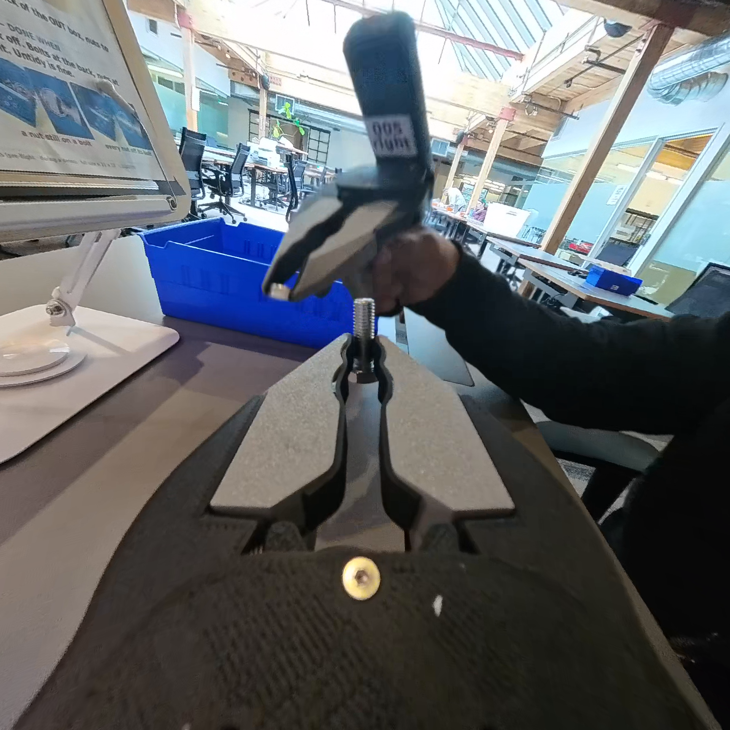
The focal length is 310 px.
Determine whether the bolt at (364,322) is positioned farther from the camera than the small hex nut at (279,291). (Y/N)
N
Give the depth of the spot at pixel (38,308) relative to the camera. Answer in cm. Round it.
35 cm
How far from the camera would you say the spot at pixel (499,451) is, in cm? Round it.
8 cm
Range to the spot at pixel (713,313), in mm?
2295 mm
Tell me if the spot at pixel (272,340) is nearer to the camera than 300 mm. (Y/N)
N
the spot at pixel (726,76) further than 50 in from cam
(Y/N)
Y
